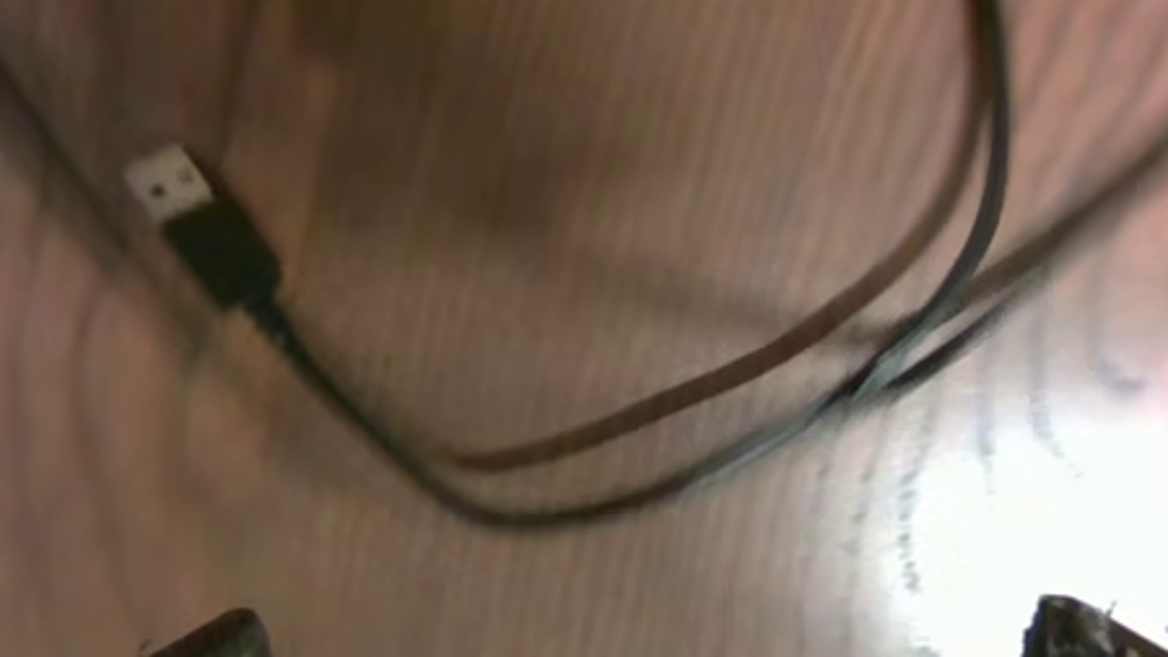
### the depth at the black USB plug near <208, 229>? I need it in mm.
187 mm

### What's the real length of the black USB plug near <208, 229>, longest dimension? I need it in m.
0.039 m

